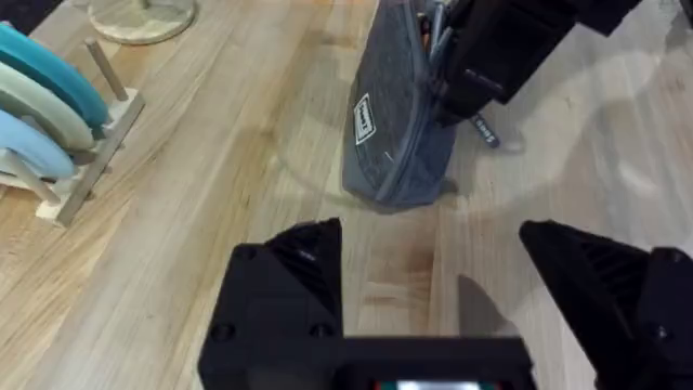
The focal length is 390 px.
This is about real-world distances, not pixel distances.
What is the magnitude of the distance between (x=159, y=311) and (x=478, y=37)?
246 millimetres

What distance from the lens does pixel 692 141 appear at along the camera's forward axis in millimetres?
377

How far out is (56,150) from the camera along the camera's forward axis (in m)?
0.240

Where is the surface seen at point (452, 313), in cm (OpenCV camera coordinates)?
(7.5, 7.9, 27.1)

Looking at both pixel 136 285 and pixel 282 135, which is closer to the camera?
pixel 136 285

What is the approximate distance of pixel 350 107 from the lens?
0.360m

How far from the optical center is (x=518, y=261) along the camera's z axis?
0.296m

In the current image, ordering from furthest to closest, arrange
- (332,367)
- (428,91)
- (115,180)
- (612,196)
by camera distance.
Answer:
(612,196), (115,180), (428,91), (332,367)

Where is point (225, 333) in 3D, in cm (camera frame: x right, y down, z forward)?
(-3.2, 3.6, 10.6)

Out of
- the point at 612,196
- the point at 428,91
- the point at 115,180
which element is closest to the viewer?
the point at 428,91

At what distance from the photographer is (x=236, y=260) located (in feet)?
0.426

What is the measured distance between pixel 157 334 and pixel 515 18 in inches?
10.37

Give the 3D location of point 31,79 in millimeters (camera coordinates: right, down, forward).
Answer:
(-187, -72, 237)

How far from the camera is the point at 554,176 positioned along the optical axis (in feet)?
1.120

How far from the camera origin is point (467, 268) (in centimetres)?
29.0

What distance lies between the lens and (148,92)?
35.3cm

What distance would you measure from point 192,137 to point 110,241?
0.104 metres

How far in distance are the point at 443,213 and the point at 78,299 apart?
0.263 metres

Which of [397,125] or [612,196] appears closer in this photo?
[397,125]

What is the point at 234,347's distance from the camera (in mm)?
100

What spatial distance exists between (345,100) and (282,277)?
27.4cm

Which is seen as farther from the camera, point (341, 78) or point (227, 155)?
point (341, 78)

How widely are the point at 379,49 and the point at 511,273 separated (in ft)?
0.644
